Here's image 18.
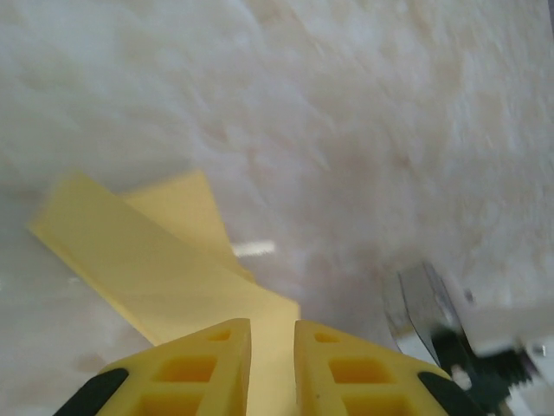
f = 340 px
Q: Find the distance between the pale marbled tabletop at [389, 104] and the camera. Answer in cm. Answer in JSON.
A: {"estimate_cm": 25.2}
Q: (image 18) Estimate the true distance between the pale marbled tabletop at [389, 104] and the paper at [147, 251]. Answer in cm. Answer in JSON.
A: {"estimate_cm": 20.3}
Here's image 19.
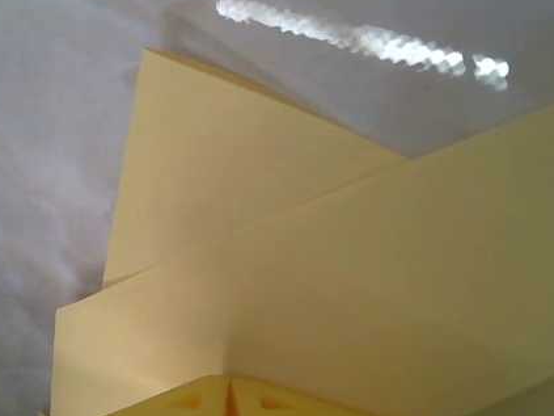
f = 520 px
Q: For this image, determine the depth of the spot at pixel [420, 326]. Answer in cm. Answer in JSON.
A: {"estimate_cm": 7.1}
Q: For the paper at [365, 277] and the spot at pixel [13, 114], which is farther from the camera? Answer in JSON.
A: {"estimate": "spot at pixel [13, 114]"}
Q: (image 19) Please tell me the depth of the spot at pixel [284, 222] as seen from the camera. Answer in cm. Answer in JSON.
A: {"estimate_cm": 7.6}
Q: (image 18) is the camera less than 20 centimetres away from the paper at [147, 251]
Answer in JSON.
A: {"estimate": true}
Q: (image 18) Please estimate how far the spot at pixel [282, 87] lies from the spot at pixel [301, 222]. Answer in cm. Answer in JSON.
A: {"estimate_cm": 7.9}
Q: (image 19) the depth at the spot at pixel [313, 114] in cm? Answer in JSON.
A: {"estimate_cm": 7.1}
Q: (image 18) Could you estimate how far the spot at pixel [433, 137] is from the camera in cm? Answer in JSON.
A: {"estimate_cm": 28.0}
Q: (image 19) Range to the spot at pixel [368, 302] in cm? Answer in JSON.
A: {"estimate_cm": 7.4}
